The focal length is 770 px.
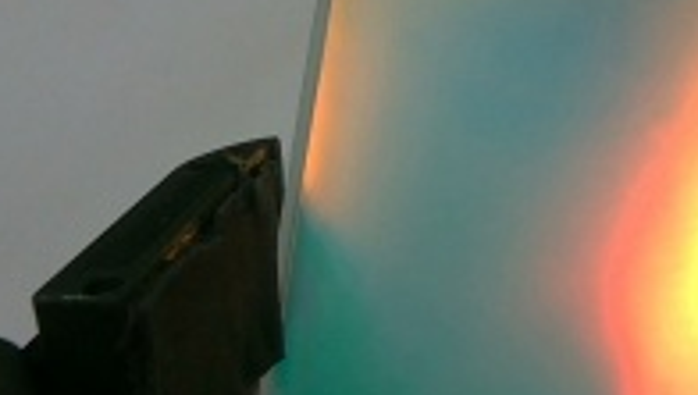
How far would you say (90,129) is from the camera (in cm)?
29.6

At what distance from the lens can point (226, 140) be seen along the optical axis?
0.282m

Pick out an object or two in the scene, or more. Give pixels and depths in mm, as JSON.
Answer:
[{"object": "phone case", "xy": [592, 176], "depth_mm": 85}]

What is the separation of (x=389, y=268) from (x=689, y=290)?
0.034 m

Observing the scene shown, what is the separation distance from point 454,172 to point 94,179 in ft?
0.703

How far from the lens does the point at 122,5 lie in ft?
1.118

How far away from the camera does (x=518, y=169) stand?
8.8 centimetres

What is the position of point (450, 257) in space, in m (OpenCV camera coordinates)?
(0.012, 0.007, 0.087)

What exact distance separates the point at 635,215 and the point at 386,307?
0.098 ft

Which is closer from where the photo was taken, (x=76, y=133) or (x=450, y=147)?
(x=450, y=147)

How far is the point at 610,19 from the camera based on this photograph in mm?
90

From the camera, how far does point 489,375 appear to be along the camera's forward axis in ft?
0.271

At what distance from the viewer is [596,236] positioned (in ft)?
0.274

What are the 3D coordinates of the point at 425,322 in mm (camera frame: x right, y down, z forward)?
(9, 14, 86)

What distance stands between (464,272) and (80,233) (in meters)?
0.206

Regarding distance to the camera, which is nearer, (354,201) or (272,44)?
(354,201)

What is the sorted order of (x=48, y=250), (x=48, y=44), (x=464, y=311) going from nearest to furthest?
(x=464, y=311)
(x=48, y=250)
(x=48, y=44)

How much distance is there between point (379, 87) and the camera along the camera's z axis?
97 millimetres
